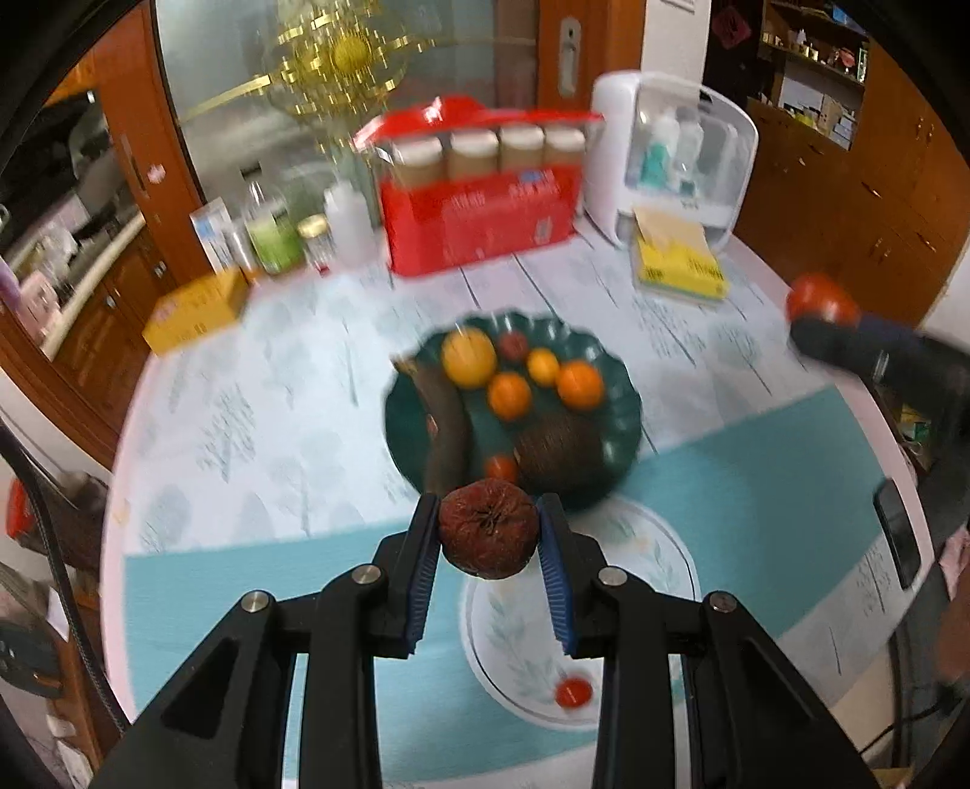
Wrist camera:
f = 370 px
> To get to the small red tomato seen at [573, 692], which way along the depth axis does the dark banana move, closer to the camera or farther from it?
Closer.
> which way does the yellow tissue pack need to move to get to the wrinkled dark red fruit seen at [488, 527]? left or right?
Left.
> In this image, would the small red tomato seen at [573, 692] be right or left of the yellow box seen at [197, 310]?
Right.
